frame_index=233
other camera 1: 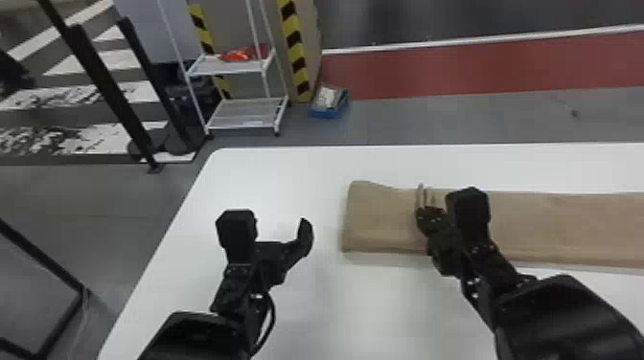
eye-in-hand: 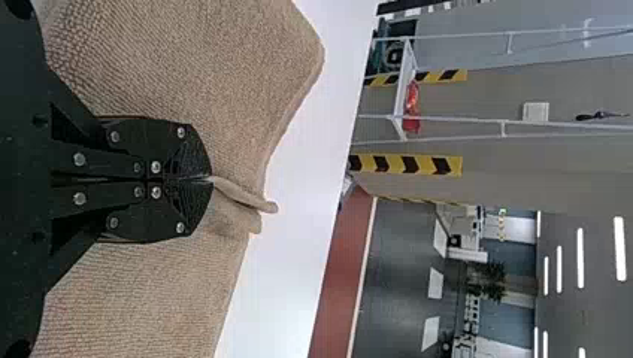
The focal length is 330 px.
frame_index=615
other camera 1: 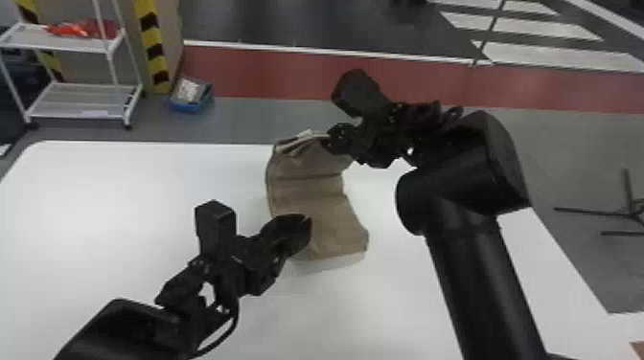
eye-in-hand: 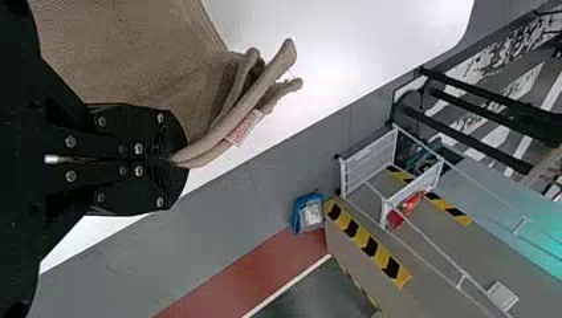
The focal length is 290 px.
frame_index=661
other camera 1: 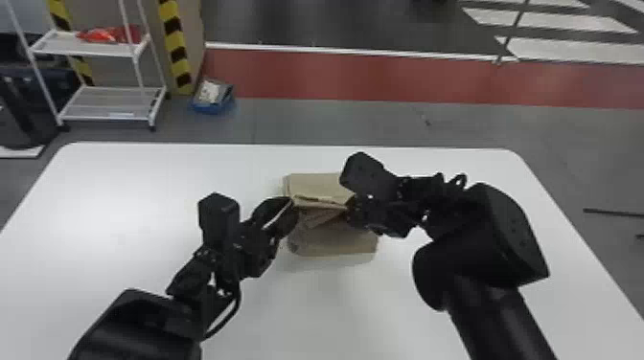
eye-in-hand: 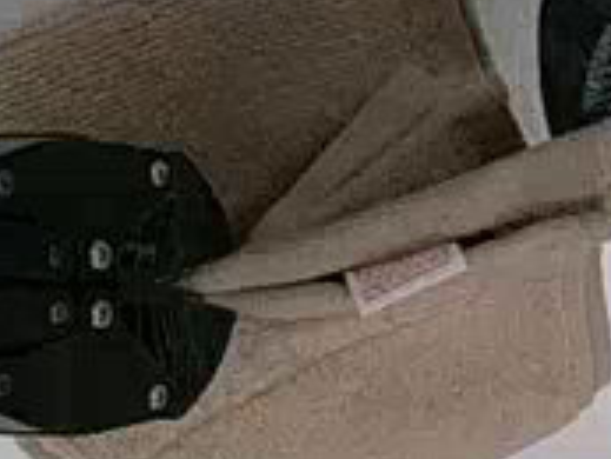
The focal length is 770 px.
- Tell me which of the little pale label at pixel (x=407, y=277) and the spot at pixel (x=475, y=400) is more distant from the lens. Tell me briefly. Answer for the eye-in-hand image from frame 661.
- Looks like the spot at pixel (x=475, y=400).
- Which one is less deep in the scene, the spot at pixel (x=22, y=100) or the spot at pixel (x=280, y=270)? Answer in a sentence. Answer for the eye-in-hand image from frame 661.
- Pretty sure it's the spot at pixel (x=280, y=270).
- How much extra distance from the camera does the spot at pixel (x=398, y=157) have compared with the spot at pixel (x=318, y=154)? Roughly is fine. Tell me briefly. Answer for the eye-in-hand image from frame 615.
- 22 inches, approximately.
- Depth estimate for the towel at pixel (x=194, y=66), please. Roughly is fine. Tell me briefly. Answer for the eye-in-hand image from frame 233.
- Estimated at 8 inches.
